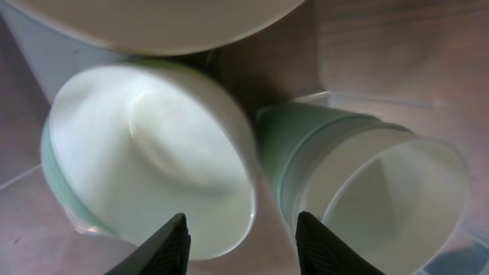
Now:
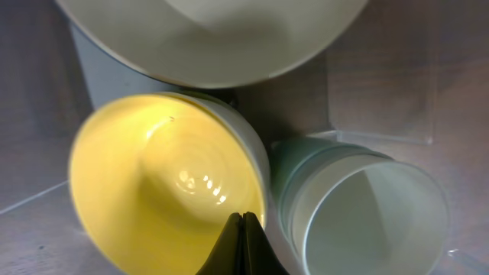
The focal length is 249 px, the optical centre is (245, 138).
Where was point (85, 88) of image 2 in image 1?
[28, 59]
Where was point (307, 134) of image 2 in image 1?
[297, 98]
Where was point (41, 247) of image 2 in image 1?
[16, 241]
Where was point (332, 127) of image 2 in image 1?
[324, 87]
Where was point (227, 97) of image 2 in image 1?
[203, 60]
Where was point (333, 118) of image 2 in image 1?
[324, 78]
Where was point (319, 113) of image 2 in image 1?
[309, 72]
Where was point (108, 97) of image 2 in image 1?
[59, 68]
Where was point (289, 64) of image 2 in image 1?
[272, 16]
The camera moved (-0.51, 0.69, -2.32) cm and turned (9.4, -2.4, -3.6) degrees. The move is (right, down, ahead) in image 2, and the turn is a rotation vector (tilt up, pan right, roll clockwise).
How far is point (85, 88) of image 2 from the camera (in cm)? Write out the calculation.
Match in image 1: (28, 59)
Lens distortion: small
Without the rotation = (28, 59) rotated by (-9.4, 2.4, 3.6) degrees = (58, 92)
Shift in x = 58 - 85 = -27 px
Pixels from centre = 58 - 245 = -187 px
Depth = (focal length * move right - pixels from centre * move ahead) / shift = (249 * (-0.51) - (-187) * (-2.32)) / (-27) = (-126.99 - 433.84) / (-27) = -560.83 / (-27) = 20.8 cm
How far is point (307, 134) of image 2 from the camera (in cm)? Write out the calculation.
Match in image 1: (297, 98)
Lens distortion: small
Without the rotation = (297, 98) rotated by (-9.4, 2.4, 3.6) degrees = (308, 143)
Shift in y = 143 - 134 = 9 px, too small to triangulate
Depth ~ 24.1 cm
